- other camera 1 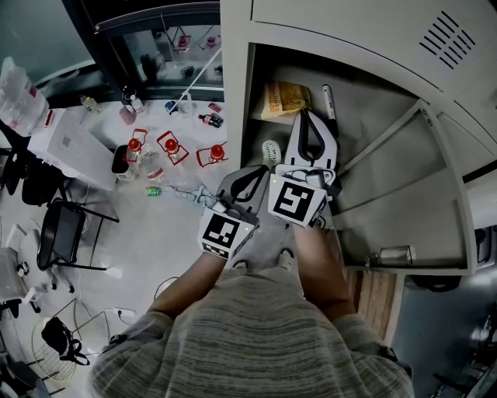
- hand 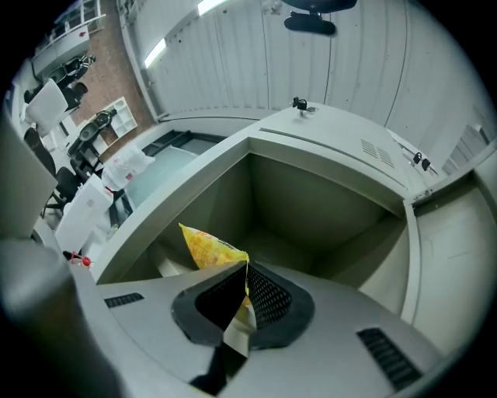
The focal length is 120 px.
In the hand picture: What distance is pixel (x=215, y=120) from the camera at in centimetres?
181.5
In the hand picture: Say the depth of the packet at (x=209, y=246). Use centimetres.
11.5
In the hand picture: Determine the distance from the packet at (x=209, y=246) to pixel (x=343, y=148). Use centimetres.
22.2
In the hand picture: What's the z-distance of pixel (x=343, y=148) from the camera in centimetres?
13.8
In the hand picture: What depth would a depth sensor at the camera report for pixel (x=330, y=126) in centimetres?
18.9
